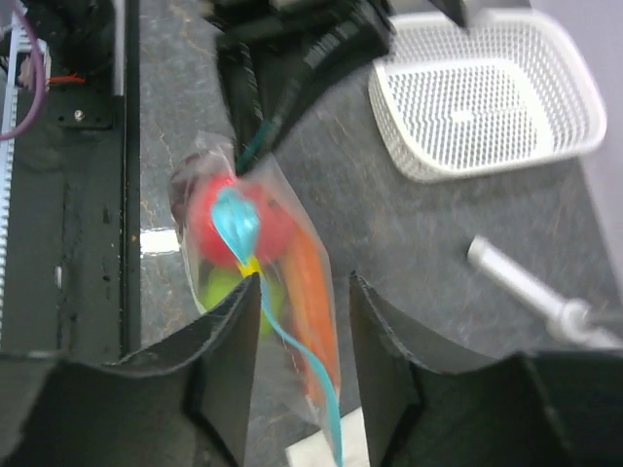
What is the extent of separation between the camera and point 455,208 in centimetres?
55.9

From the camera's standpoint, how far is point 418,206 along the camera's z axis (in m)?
0.545

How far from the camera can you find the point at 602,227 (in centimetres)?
61.9

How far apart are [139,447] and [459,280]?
534 millimetres

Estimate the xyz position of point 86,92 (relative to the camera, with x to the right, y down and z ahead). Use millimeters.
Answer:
(-276, -175, 465)

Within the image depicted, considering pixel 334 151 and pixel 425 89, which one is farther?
pixel 425 89

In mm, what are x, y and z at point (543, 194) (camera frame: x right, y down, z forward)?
(376, -65, 607)

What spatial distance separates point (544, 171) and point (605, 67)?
19.8cm

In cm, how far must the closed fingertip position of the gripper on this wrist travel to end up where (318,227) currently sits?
35.2

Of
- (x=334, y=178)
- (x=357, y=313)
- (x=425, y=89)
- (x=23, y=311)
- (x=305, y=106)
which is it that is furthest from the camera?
(x=425, y=89)

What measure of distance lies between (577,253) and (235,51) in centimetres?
60.8

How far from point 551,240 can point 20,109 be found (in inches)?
29.50

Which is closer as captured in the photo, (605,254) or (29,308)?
(29,308)

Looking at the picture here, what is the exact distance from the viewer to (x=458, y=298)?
52.1 centimetres

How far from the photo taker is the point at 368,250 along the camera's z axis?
19.99 inches

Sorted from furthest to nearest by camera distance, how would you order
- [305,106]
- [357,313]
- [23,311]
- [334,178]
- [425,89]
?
[425,89]
[334,178]
[23,311]
[305,106]
[357,313]

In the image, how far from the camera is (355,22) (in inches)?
7.58

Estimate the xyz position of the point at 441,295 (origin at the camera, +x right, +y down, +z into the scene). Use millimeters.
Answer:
(179, 83, 516)

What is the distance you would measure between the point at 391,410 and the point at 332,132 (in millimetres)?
505

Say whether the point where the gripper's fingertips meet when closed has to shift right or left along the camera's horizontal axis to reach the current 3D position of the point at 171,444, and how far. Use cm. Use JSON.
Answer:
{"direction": "left", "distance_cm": 1.9}

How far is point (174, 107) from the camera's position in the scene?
49.7 centimetres

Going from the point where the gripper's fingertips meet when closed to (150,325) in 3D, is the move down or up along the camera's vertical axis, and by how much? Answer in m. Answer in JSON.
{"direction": "down", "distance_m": 0.081}

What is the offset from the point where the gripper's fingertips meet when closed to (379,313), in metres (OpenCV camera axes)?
(0.021, 0.001, -0.045)

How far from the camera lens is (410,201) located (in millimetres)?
543

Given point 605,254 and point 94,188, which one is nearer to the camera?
point 94,188

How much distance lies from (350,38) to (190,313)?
34.3cm

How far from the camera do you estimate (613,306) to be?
581 millimetres
